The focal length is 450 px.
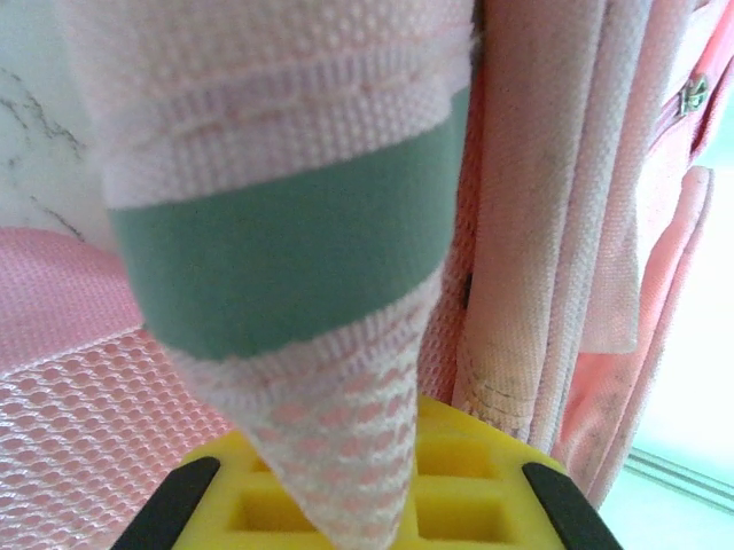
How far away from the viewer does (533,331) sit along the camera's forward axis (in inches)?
3.35

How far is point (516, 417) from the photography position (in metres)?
0.095

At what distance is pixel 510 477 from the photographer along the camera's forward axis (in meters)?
0.060

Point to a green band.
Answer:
(288, 245)

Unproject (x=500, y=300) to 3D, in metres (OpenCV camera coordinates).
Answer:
(0.026, 0.005, 0.086)

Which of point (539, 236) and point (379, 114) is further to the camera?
point (539, 236)

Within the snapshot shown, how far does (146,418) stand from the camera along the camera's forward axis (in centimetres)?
10.0

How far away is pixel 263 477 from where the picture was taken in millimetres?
60

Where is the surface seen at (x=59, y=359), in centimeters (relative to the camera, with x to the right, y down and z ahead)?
(-6.0, 1.7, 8.7)

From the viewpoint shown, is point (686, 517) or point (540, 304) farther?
point (686, 517)

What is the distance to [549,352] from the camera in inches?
3.47

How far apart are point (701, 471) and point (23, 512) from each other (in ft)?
2.933

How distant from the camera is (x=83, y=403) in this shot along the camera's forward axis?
3.61 inches

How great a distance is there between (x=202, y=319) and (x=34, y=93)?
7.2cm

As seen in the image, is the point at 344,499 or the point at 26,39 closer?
the point at 344,499

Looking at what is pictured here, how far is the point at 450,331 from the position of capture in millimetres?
101

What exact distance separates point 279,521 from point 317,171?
1.85 inches

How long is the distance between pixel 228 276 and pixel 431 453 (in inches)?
1.76
